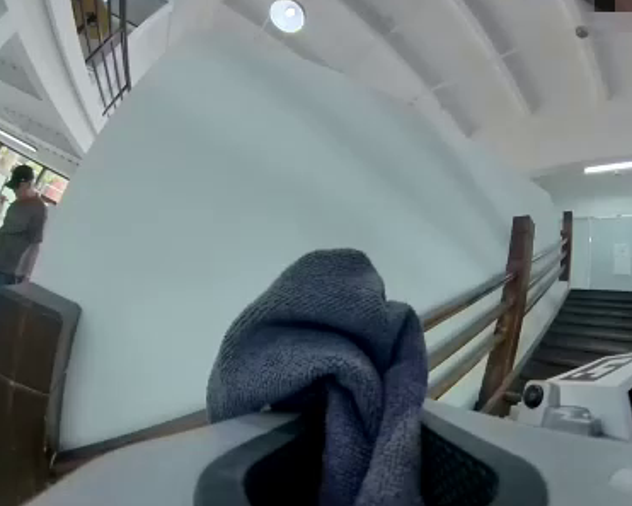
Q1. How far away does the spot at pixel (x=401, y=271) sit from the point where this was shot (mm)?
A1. about 960 mm

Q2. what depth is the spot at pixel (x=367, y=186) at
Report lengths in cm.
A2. about 89.6 cm

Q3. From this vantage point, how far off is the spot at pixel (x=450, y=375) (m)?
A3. about 0.987 m

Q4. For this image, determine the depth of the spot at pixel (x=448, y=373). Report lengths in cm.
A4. about 98.4 cm

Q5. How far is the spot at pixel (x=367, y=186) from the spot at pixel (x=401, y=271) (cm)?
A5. about 35.3 cm

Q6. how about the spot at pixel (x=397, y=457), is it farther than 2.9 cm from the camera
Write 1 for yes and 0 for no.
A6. 1

